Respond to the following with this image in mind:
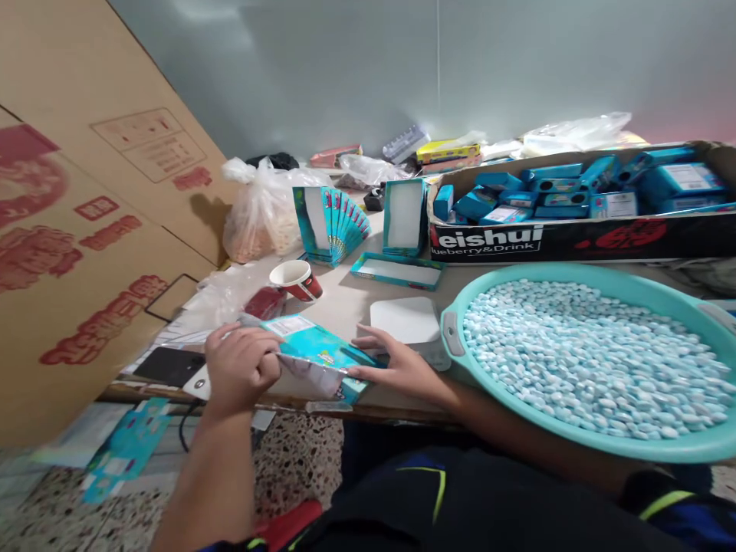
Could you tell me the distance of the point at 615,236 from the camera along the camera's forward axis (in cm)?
38.9

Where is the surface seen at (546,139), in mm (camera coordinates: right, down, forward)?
(624, -633, 841)

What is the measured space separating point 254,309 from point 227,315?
0.097 meters

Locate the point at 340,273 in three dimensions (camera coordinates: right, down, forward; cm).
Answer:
(-7.4, -0.9, 64.5)

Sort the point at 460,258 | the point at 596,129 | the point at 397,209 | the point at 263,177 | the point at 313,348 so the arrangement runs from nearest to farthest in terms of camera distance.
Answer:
the point at 313,348
the point at 460,258
the point at 397,209
the point at 263,177
the point at 596,129

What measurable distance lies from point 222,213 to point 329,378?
0.771 m

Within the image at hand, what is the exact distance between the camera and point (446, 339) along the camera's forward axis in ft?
1.123

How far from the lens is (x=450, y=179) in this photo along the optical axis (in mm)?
636

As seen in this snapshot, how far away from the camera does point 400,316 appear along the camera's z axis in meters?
0.469

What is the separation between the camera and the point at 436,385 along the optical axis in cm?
31.3

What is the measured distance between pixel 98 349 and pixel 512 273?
0.852m

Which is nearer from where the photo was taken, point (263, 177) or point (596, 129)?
point (263, 177)

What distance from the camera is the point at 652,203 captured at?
19.66 inches

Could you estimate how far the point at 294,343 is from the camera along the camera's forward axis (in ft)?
1.231

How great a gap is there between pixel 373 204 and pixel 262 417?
1287 millimetres

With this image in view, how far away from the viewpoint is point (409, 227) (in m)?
0.593

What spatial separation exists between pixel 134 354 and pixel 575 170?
1153 mm

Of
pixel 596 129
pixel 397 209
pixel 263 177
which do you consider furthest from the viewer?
pixel 596 129

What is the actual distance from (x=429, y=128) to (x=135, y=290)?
110.1cm

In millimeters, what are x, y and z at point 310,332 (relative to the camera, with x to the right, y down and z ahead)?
(-97, 125, 416)

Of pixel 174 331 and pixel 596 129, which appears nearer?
pixel 174 331

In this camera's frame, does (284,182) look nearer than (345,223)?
No

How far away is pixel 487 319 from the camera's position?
37.7 centimetres
